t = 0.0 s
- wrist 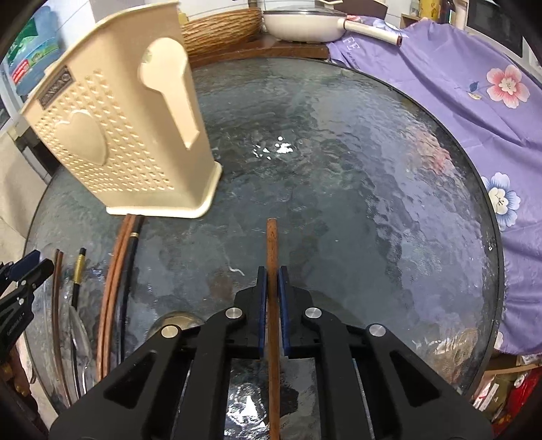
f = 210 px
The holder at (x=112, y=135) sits 0.089 m from the camera.
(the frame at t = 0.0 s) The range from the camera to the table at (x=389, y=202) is 0.160 m.
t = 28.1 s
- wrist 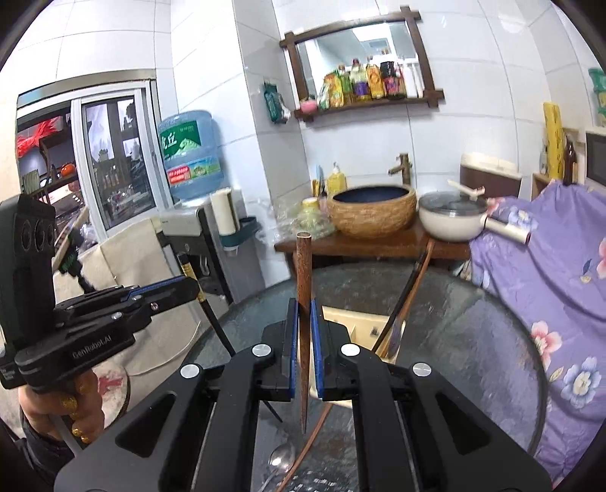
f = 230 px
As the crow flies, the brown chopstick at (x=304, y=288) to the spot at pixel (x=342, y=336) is 0.036 m.
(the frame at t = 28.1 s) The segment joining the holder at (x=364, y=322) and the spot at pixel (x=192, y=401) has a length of 0.277 m.
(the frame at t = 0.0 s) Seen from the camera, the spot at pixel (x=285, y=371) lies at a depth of 0.105 m.
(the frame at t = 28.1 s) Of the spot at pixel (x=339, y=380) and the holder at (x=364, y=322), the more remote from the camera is the holder at (x=364, y=322).
